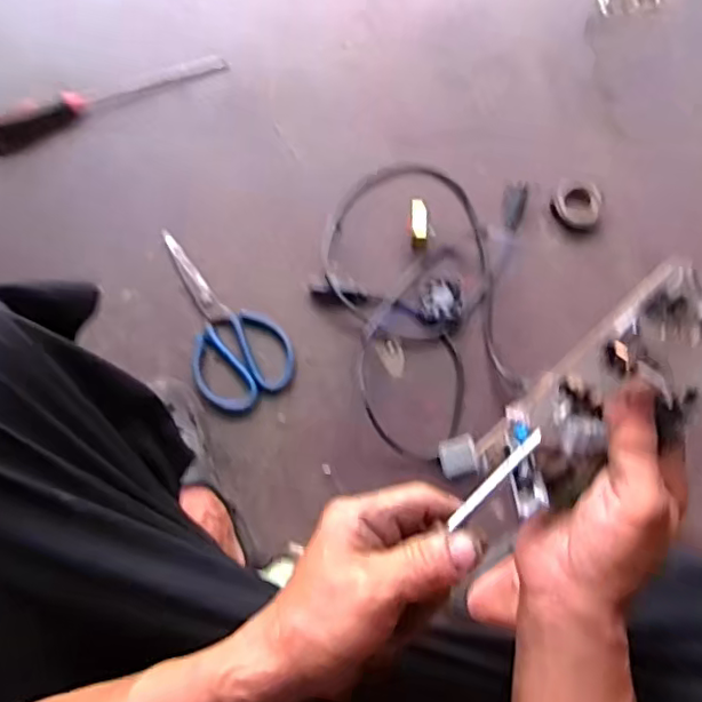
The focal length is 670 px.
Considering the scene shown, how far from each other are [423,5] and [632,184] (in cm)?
35.7

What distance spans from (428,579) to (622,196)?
2.241 feet

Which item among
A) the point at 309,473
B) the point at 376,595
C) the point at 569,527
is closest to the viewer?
the point at 376,595

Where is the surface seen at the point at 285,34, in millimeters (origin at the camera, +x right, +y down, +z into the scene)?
(-85, -407, 868)

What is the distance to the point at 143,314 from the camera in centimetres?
77.7

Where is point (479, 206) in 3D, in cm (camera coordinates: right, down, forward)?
(15.7, -17.6, 82.2)

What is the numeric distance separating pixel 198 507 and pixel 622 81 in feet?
2.44

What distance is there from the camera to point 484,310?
2.619 feet

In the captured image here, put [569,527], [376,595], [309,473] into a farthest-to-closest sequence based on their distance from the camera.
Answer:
[309,473], [569,527], [376,595]

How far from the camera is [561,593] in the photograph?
33.1 cm

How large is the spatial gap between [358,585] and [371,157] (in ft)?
2.11

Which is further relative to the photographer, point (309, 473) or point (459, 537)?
point (309, 473)

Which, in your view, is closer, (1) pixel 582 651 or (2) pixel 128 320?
(1) pixel 582 651

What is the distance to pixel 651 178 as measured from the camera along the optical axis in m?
0.86

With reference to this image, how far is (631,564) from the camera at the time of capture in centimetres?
31.9

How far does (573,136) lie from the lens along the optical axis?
2.793ft

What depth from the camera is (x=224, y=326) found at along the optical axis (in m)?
0.79

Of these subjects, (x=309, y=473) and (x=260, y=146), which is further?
(x=260, y=146)

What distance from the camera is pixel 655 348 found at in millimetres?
330

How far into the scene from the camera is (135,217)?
804 millimetres

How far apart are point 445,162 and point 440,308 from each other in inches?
7.48

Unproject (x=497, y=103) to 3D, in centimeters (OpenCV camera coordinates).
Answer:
(18.5, -31.2, 84.9)

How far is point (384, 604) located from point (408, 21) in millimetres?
793
